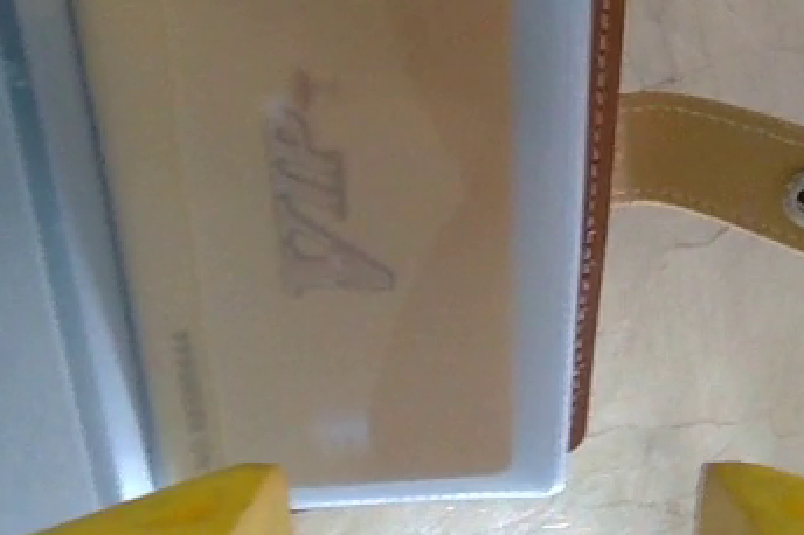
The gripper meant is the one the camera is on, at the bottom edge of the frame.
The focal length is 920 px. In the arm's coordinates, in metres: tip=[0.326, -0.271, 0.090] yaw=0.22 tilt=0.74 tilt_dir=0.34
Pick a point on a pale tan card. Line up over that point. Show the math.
Pale tan card: pixel (302, 87)
Where the gripper would land: (251, 327)
Gap right in the picture: about 0.009 m
Gap up in the picture: about 0.034 m
Picture right, in the arm's axes = (cos(yaw), sin(yaw)) = (cos(0.22), sin(0.22)) = (0.976, 0.218)
Picture up, in the arm's axes = (-sin(yaw), cos(yaw)) = (-0.218, 0.976)
Move = gap right * picture right + gap up * picture up = 0.009 * (0.976, 0.218) + 0.034 * (-0.218, 0.976) = (0.001, 0.035) m
Target = tip + move = (0.326, -0.271) + (0.001, 0.035) = (0.327, -0.236) m
Length of the move = sqrt(0.001^2 + 0.035^2) = 0.035 m
Lined up before moving (within 0.02 m)? 0.035 >= 0.02, so no
